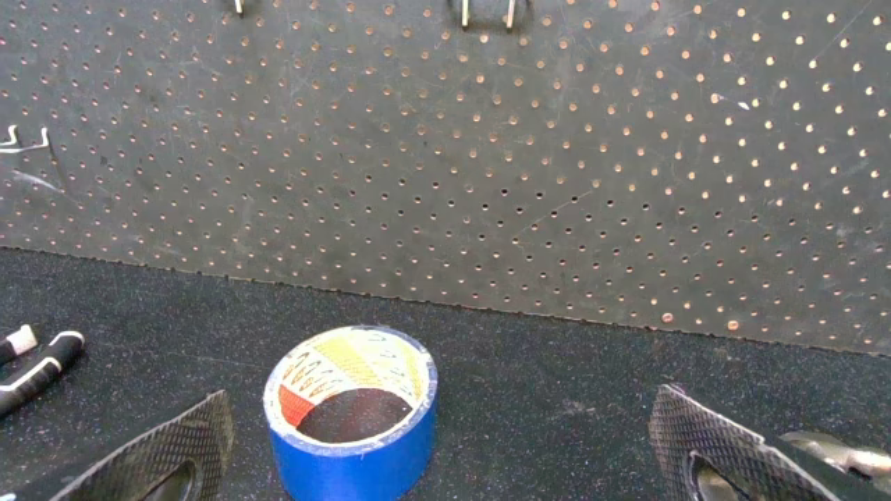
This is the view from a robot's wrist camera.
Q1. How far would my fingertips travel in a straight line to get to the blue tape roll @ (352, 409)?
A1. Around 209 mm

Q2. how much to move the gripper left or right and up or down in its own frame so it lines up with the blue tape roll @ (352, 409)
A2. Left: 60 mm, then down: 149 mm

